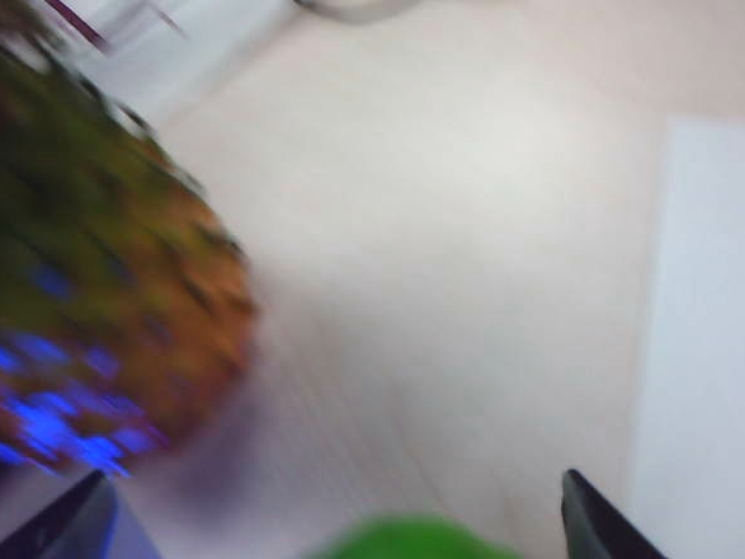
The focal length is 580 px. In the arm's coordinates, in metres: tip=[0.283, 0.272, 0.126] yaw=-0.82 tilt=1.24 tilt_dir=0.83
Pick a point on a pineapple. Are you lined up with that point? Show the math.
Pineapple: pixel (116, 310)
Going straight down, the gripper lands at: (388, 538)
Error right in the picture ≈ -0.068 m
Error up in the picture ≈ 0.049 m
Picture right, in the arm's axes = (cos(yaw), sin(yaw)) = (cos(-0.82), sin(-0.82)) = (0.682, -0.731)
Picture up, in the arm's axes = (-sin(yaw), cos(yaw)) = (0.731, 0.682)
Move = error right * picture right + error up * picture up = -0.068 * (0.682, -0.731) + 0.049 * (0.731, 0.682) = (-0.011, 0.083) m
Goal = tip + move = (0.283, 0.272) + (-0.011, 0.083) = (0.272, 0.355) m
Length of the move = sqrt((-0.011)^2 + 0.083^2) = 0.084 m
Lined up (within 0.02 m)? 0.084 >= 0.02, so no
